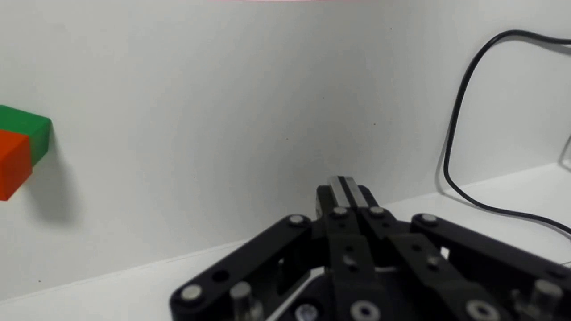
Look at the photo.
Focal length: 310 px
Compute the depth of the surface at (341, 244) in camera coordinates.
About 9.7 cm
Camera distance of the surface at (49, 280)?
About 50.3 cm
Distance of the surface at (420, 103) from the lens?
About 42.0 cm
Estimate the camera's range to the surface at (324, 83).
About 38.6 cm
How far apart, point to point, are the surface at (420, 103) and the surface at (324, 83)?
About 14.3 cm
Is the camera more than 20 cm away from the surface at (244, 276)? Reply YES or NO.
NO
